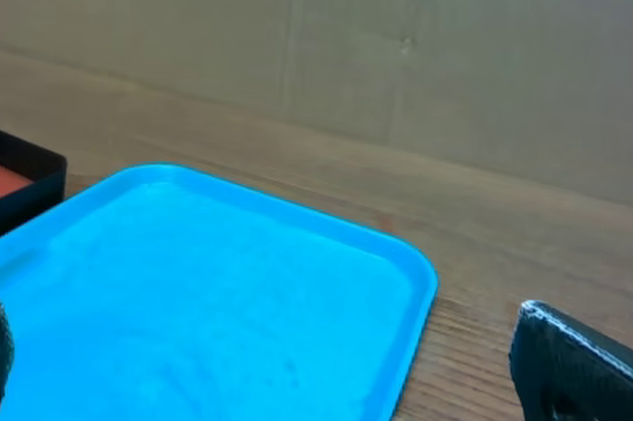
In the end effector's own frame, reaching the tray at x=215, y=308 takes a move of 3.0 cm left, 18.2 cm down and 20.2 cm forward.
